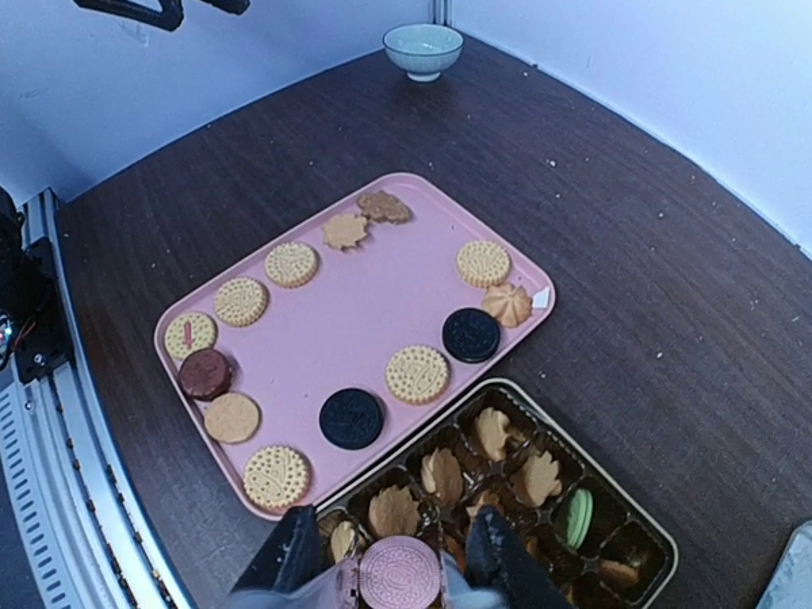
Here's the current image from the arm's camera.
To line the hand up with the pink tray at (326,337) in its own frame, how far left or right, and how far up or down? Left by 51 mm, then down by 105 mm
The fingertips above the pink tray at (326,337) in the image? No
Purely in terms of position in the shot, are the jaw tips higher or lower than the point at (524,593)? Higher
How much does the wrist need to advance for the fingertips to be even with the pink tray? 260 mm
